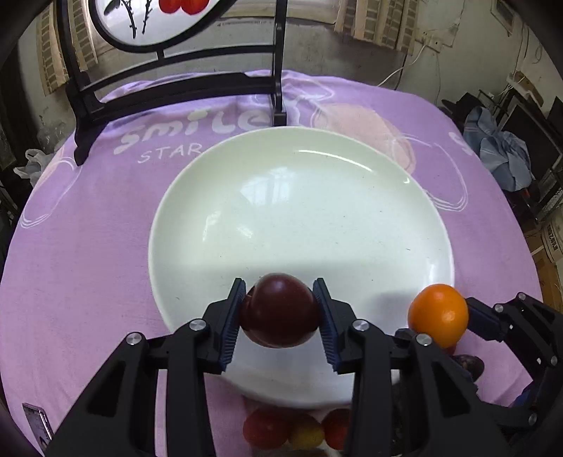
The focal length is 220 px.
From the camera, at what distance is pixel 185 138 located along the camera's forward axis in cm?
24.3

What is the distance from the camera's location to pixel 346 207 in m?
0.20

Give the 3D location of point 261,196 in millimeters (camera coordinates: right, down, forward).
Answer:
(-16, -33, 202)

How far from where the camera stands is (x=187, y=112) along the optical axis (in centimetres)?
28.5

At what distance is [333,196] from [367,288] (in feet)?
0.31

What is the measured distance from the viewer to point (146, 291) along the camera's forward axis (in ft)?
0.50

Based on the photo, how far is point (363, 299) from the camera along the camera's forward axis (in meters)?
0.16

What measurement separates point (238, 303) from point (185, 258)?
8.0 centimetres

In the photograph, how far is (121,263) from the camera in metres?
0.16

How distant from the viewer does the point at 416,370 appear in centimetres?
5.2

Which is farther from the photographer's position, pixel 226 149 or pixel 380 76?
pixel 380 76

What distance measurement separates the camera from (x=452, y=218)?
207 mm

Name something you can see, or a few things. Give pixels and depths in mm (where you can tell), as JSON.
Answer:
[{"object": "dark red plum", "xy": [279, 309], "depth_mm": 89}, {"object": "phone", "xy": [35, 422]}, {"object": "purple cloth", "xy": [88, 229]}, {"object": "white plate", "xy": [299, 210], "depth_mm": 197}]

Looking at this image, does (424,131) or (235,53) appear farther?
(424,131)

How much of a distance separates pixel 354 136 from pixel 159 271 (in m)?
0.28

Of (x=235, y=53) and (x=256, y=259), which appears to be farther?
(x=235, y=53)

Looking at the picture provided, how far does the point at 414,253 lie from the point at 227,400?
0.20 meters

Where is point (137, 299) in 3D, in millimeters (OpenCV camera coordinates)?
(-118, 57, 147)
